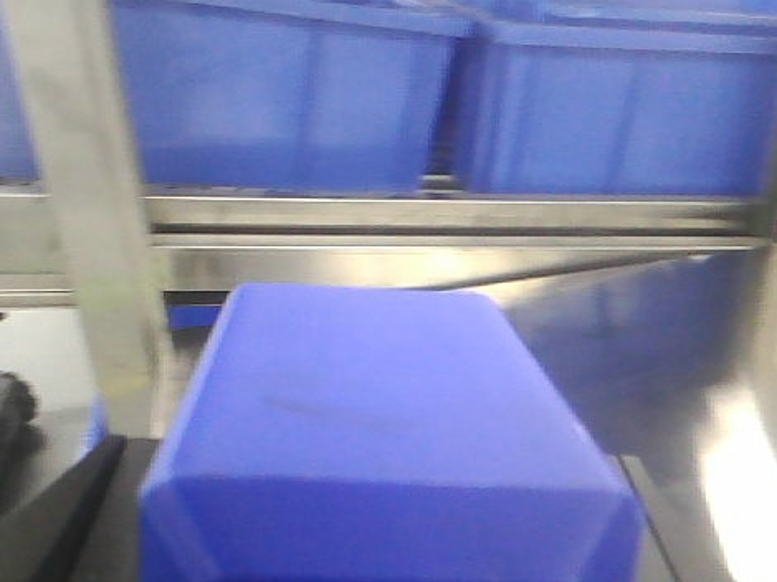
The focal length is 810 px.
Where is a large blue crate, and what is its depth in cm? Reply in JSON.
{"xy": [390, 531], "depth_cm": 6.9}
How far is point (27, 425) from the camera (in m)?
1.560
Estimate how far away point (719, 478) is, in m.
0.445
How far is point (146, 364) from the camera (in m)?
0.638
